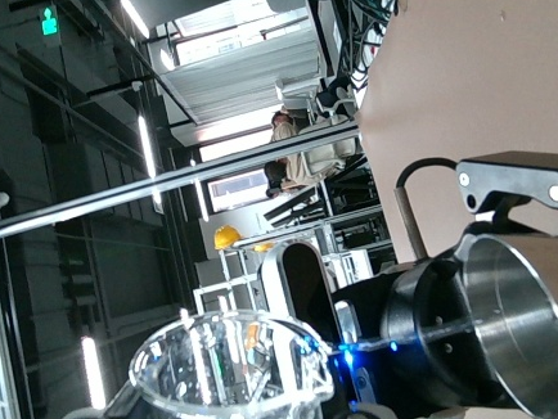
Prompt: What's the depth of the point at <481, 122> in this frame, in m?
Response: 0.559 m

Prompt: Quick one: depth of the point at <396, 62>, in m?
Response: 0.834 m

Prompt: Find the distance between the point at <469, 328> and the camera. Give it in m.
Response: 0.212 m

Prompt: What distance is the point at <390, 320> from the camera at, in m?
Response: 0.245 m

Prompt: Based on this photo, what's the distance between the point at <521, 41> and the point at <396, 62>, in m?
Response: 0.421 m

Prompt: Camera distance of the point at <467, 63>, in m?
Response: 0.551 m

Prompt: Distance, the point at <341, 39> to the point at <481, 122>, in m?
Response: 0.578 m

